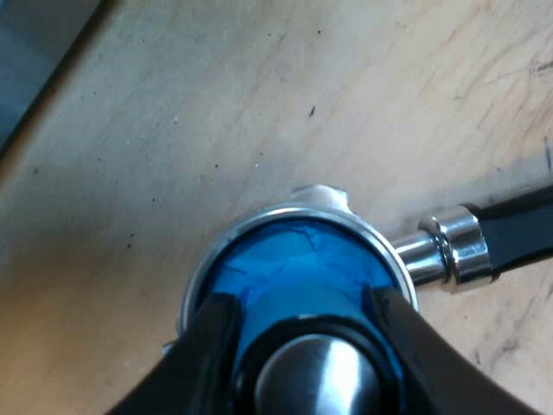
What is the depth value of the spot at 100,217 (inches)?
approx. 5.7 in
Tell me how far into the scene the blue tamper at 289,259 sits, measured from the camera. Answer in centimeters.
approx. 12.2 cm
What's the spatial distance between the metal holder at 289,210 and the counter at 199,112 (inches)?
approx. 1.7 in
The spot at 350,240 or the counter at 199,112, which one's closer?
the spot at 350,240
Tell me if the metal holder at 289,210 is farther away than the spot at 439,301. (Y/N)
N
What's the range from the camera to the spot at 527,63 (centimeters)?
approx. 16.7 cm
